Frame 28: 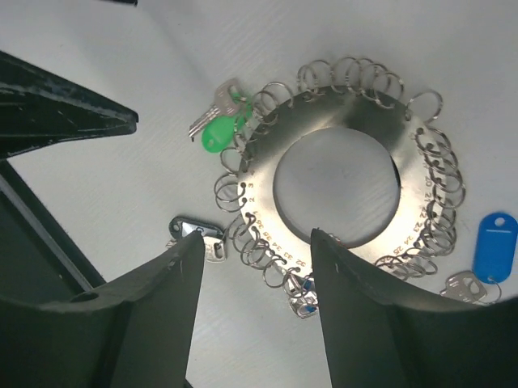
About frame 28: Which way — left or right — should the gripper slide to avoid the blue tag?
Left.
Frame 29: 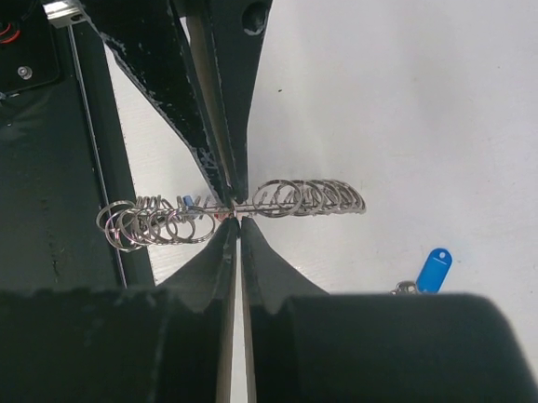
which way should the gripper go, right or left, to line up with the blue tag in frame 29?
Right.
